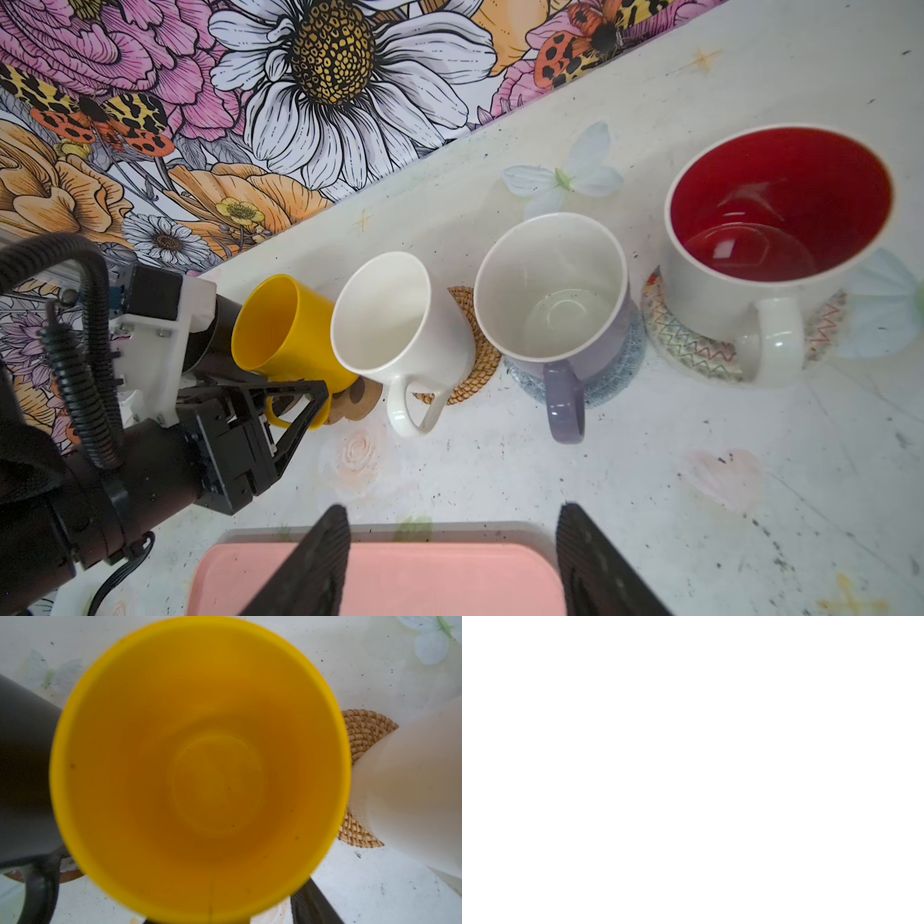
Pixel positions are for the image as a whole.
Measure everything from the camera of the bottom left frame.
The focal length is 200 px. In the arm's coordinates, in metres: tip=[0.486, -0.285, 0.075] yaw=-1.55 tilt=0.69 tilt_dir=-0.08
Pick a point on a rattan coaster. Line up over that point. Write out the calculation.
Rattan coaster: pixel (363, 731)
Spot straight below the gripper: (242, 879)
Gap right in the image ≈ 0.109 m
Gap up in the image ≈ 0.091 m
Image right, in the arm's axes = (cos(yaw), sin(yaw)) = (cos(-1.55), sin(-1.55)) = (0.021, -1.000)
Image up, in the arm's axes = (-sin(yaw), cos(yaw)) = (1.000, 0.021)
Move = gap right × image right + gap up × image up = 0.109 × (0.021, -1.000) + 0.091 × (1.000, 0.021) = (0.093, -0.107) m
Goal = tip + move = (0.486, -0.285) + (0.093, -0.107) = (0.579, -0.392) m
Length of the move = √(0.093² + (-0.107)²) = 0.142 m
Already lined up (within 0.02 m)? 0.142 ≥ 0.02, so no
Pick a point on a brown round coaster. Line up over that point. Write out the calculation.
Brown round coaster: pixel (69, 874)
Spot straight below the gripper: (242, 879)
Gap right in the image ≈ -0.109 m
Gap up in the image ≈ -0.008 m (measured in the arm's xy plane; from this camera angle, the point appears above the landing spot)
Image right, in the arm's axes = (cos(yaw), sin(yaw)) = (cos(-1.55), sin(-1.55)) = (0.021, -1.000)
Image up, in the arm's axes = (-sin(yaw), cos(yaw)) = (1.000, 0.021)
Move = gap right × image right + gap up × image up = -0.109 × (0.021, -1.000) + (-0.008) × (1.000, 0.021) = (-0.010, 0.109) m
Goal = tip + move = (0.486, -0.285) + (-0.010, 0.109) = (0.476, -0.176) m
Length of the move = √((-0.010)² + 0.109²) = 0.109 m
Already lined up (within 0.02 m)? 0.109 ≥ 0.02, so no
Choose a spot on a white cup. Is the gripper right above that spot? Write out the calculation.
White cup: pixel (427, 793)
Spot straight below the gripper: (242, 879)
Gap right in the image ≈ 0.073 m
Gap up in the image ≈ 0.035 m
Image right, in the arm's axes = (cos(yaw), sin(yaw)) = (cos(-1.55), sin(-1.55)) = (0.021, -1.000)
Image up, in the arm's axes = (-sin(yaw), cos(yaw)) = (1.000, 0.021)
Move = gap right × image right + gap up × image up = 0.073 × (0.021, -1.000) + 0.035 × (1.000, 0.021) = (0.037, -0.072) m
Goal = tip + move = (0.486, -0.285) + (0.037, -0.072) = (0.523, -0.357) m
Length of the move = √(0.037² + (-0.072)²) = 0.081 m
Lined up (within 0.02 m)? 0.081 ≥ 0.02, so no
